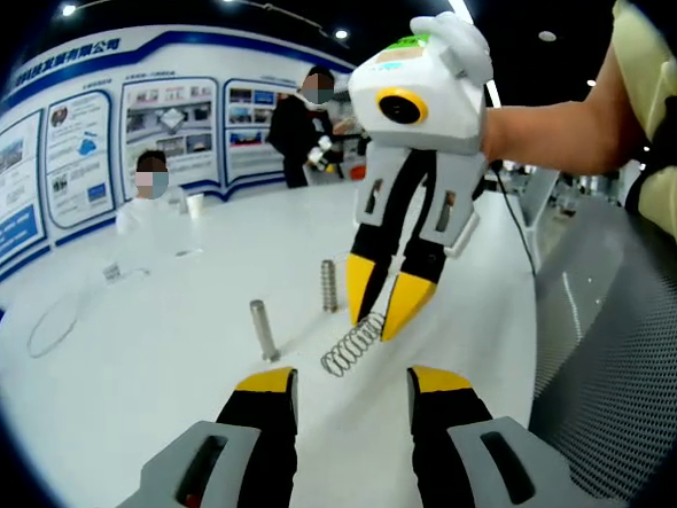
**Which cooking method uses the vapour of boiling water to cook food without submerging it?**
Steaming

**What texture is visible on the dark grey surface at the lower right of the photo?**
A fine mesh

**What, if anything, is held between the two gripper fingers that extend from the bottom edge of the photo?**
The gripper at the bottom edge is open and holds nothing between its fingers.

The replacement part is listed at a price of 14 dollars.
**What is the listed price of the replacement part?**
14 dollars

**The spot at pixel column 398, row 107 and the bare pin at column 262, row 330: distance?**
17.9 cm.

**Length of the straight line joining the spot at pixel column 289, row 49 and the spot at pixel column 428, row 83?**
316.5 cm.

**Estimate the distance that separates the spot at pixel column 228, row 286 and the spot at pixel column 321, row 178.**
139.5 cm.

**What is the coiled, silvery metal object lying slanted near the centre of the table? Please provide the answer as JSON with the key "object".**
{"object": "spring"}

